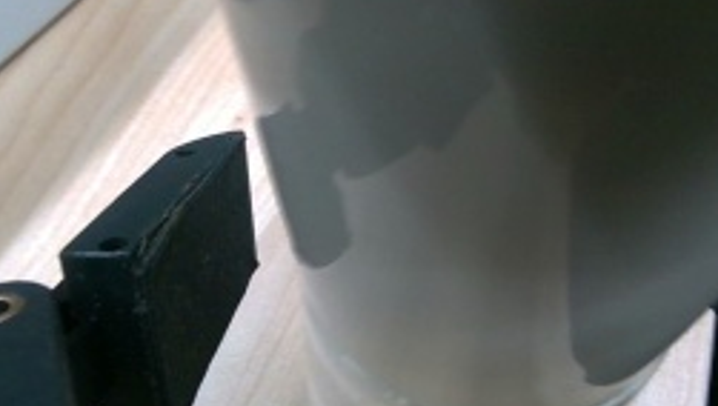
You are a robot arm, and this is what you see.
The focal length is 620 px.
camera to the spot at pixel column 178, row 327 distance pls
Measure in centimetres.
8
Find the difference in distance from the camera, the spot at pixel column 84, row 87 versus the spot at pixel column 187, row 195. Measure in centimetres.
14
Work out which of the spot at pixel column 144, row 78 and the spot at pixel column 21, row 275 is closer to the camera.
spot at pixel column 21, row 275
